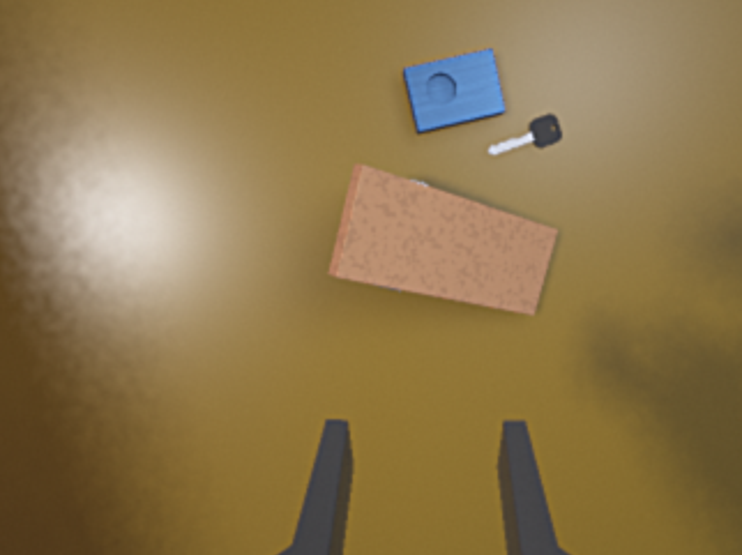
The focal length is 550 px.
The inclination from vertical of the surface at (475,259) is 62 degrees.
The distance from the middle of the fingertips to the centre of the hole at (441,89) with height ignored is 148 mm.
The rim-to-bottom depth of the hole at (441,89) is 6 mm.
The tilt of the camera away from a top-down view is 5 degrees.
